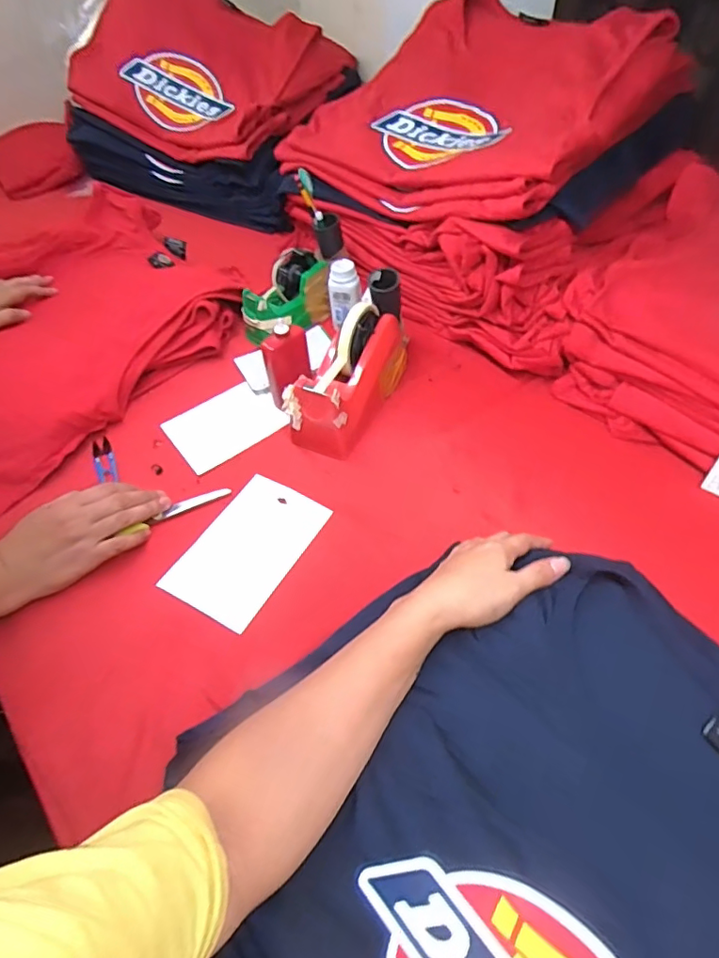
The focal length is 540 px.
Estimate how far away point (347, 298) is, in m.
0.73
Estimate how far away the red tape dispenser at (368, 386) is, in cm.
65.0
